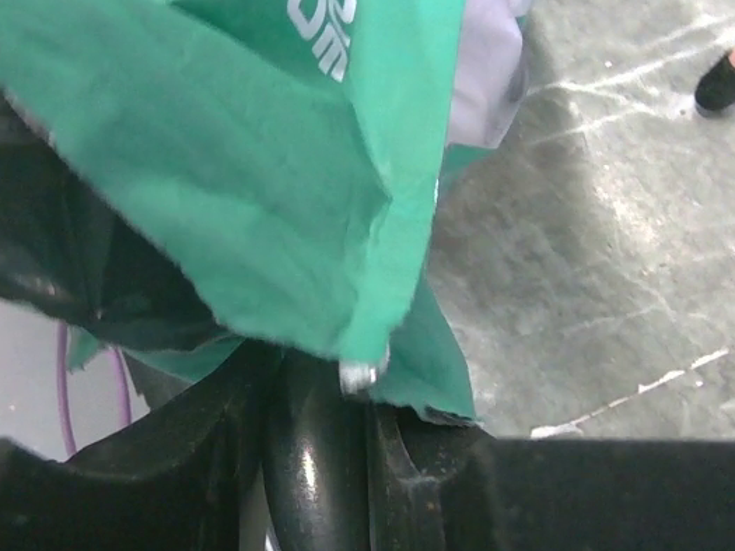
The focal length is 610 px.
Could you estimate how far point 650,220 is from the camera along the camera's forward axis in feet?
1.02

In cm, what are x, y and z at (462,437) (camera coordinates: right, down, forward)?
(1.3, 2.2, 8.3)

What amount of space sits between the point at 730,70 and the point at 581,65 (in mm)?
76

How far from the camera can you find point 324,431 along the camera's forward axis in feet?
0.35

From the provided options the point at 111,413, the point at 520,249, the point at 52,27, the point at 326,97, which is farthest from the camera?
the point at 111,413

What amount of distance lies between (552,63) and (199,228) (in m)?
0.31

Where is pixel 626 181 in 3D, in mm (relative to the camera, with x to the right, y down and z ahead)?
(134, -49, 319)

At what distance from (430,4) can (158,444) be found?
0.08 meters

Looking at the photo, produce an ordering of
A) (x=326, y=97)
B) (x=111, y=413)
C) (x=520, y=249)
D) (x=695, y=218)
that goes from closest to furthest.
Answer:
(x=326, y=97) < (x=695, y=218) < (x=520, y=249) < (x=111, y=413)

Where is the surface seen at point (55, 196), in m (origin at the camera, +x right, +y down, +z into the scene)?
(-0.044, -0.011, 0.084)

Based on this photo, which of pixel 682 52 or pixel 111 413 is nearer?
pixel 682 52

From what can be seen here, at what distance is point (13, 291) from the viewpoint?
0.280 ft

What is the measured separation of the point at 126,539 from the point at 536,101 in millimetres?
337

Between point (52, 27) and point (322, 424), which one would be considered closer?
point (52, 27)

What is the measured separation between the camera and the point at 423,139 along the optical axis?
0.314 feet

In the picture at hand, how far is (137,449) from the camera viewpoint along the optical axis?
0.07m

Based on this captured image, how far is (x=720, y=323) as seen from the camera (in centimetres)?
29.4

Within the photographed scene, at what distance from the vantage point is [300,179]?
0.09 metres

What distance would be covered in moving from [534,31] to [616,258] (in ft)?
0.45

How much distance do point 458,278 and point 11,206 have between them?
0.942 feet

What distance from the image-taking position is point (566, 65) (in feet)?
1.11

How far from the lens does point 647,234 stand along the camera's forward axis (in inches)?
12.27

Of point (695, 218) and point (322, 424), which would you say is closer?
point (322, 424)
